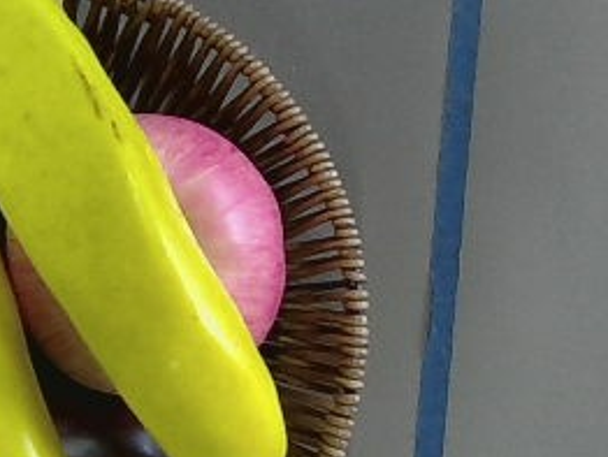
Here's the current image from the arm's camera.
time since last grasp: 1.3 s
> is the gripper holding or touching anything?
no gripper is visible in the photo, so i can't see it holding anything.
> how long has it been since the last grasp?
it's been 1.3 s since the last grasp.
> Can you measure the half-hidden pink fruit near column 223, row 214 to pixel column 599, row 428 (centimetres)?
around 16.6 cm
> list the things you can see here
wicker basket, yellow fruit, pink fruit, blue stripe
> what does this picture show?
a brown wicker basket with yellow banana-like fruit and a round pink fruit, sitting on a grey surface with a blue stripe.
